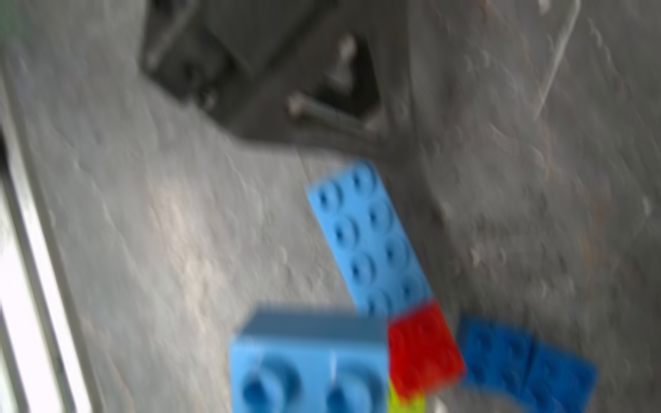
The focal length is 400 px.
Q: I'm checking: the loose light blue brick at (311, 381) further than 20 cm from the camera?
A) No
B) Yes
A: A
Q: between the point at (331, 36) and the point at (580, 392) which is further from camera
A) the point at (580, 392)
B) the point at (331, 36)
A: A
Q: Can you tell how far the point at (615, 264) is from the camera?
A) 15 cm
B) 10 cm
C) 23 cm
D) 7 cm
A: C
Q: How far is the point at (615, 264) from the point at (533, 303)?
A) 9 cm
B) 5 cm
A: B
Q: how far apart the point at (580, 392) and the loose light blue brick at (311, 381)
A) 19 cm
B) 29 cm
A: A
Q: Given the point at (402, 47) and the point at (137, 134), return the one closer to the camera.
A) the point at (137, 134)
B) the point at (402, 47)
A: B
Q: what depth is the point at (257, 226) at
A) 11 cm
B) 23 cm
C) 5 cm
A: B
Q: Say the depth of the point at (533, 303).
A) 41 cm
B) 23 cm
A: B
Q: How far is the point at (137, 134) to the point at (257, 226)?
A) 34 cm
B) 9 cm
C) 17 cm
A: B
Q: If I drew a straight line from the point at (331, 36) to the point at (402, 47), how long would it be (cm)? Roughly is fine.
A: 3 cm.
